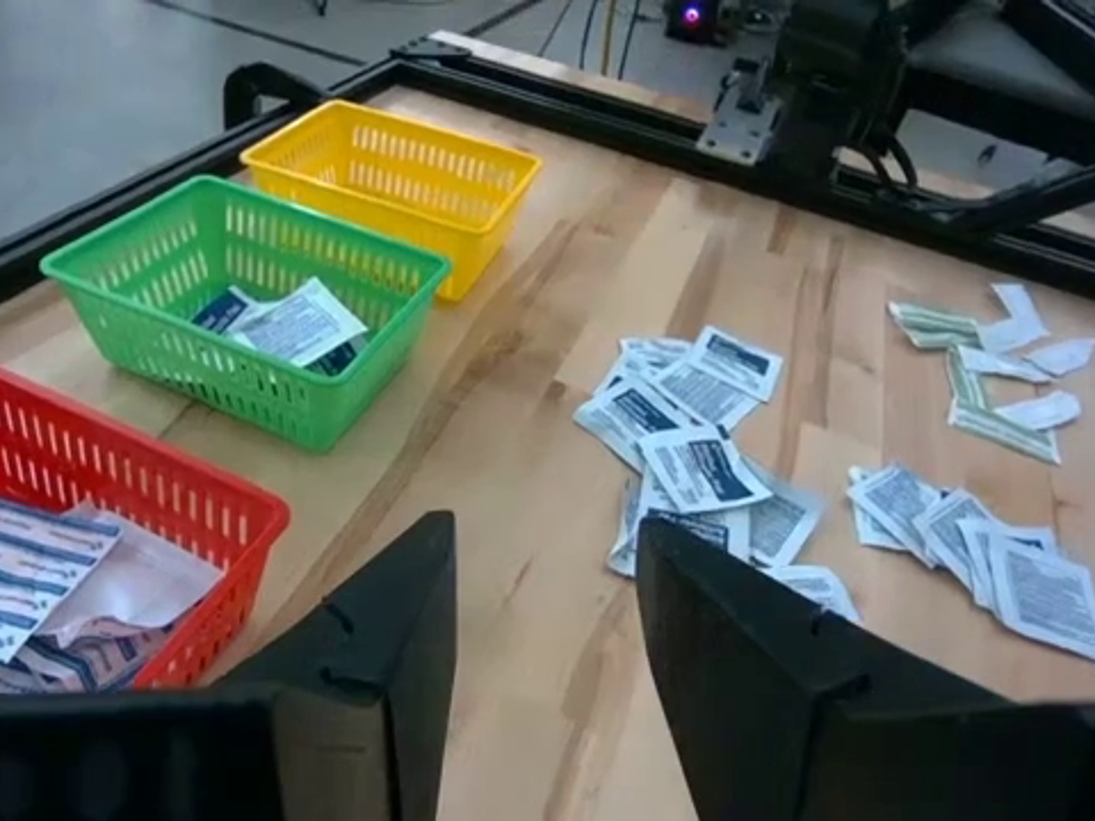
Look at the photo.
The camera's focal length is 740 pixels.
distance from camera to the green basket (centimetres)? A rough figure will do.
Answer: roughly 40 cm
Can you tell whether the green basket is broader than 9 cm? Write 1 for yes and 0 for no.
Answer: 1
